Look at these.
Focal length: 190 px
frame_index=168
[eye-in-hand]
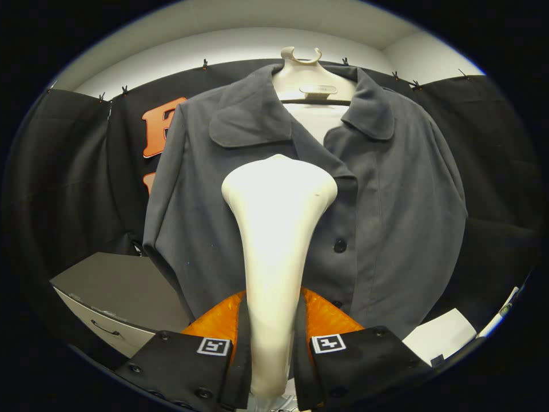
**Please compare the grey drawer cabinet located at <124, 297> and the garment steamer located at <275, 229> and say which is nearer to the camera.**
garment steamer

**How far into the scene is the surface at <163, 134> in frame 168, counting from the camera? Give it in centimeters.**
79.2

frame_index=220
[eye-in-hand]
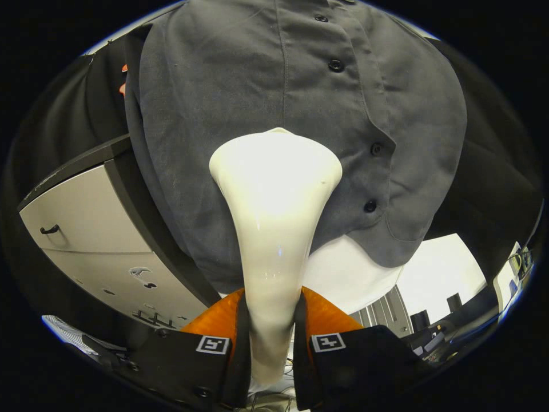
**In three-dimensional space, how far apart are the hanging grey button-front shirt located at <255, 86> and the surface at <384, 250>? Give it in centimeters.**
28.7

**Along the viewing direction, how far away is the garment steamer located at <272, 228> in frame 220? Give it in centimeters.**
12.0

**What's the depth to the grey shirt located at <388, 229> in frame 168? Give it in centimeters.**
20.3

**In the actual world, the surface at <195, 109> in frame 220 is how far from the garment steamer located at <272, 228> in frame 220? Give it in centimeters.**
13.4

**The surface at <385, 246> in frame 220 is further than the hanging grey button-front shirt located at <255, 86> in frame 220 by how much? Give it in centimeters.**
10.4

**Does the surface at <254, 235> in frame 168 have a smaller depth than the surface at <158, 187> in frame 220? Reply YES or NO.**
YES

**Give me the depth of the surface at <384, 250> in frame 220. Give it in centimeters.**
24.0

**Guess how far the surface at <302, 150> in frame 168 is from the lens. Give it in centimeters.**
18.3

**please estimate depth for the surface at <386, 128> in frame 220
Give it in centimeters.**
15.2

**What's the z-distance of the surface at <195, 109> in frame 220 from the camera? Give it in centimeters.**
13.3

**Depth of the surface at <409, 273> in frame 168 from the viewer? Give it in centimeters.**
20.2

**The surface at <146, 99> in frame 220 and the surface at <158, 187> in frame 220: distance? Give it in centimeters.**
10.7

